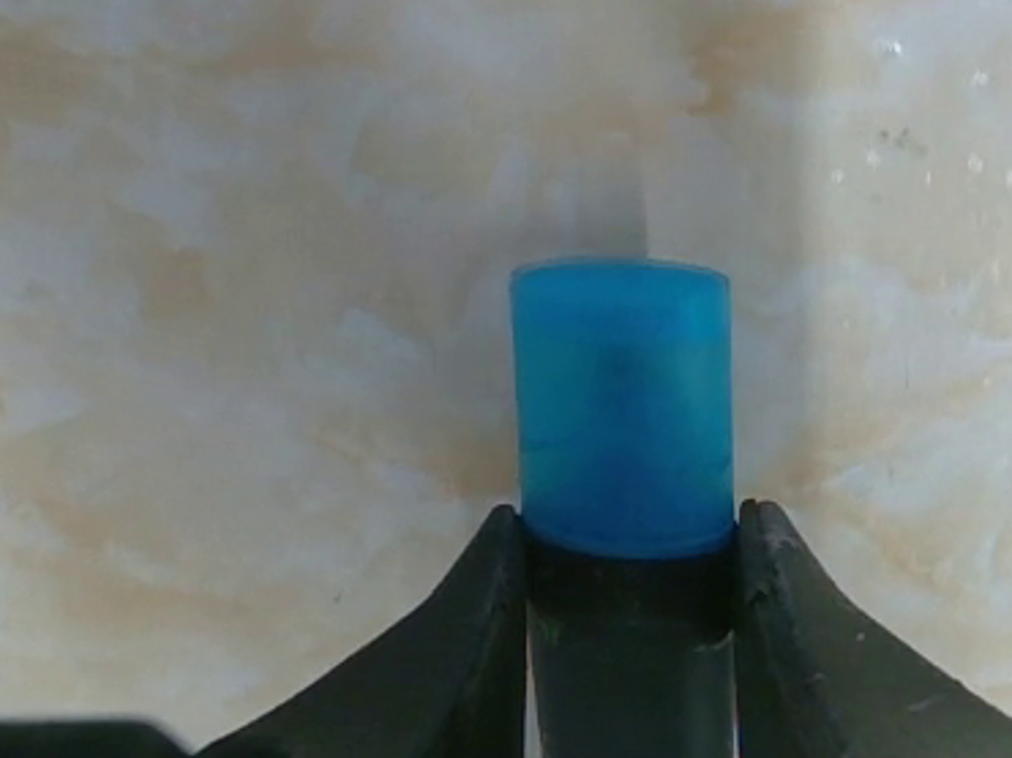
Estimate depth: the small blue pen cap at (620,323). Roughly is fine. 13 cm.
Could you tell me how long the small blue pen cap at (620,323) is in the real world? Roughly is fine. 3 cm.
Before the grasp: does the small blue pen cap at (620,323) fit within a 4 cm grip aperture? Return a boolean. True
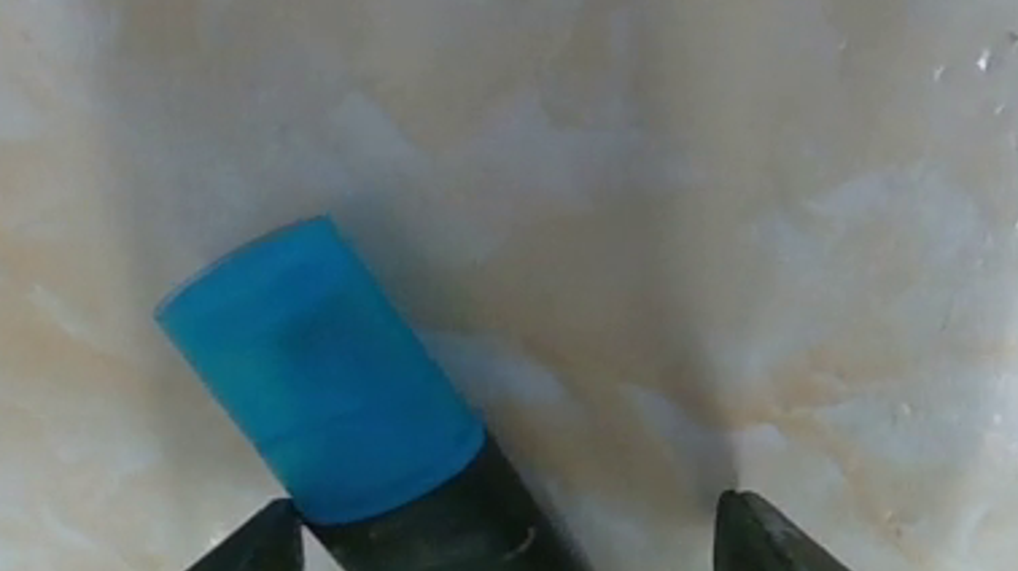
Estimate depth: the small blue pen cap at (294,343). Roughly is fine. 13 cm.
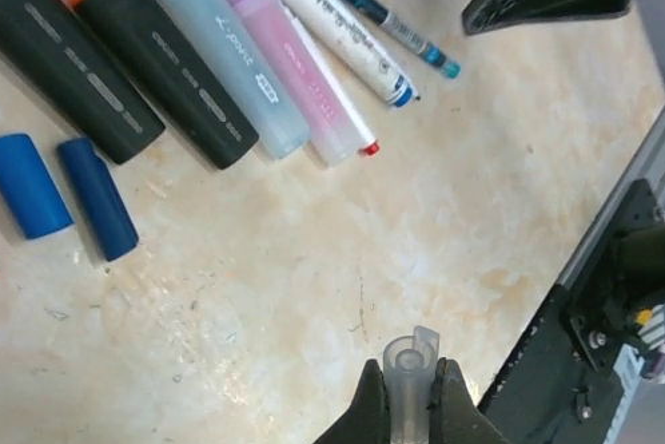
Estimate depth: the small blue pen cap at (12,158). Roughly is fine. 18 cm.
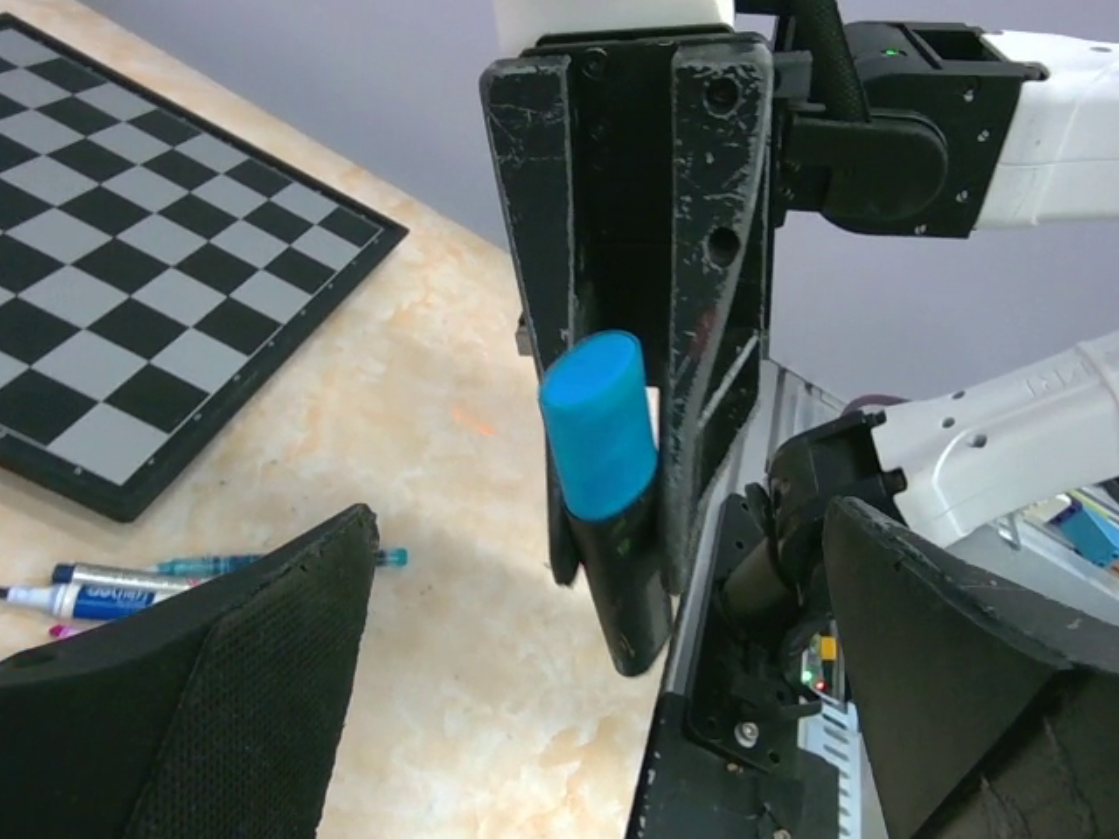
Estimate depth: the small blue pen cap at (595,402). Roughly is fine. 14 cm.
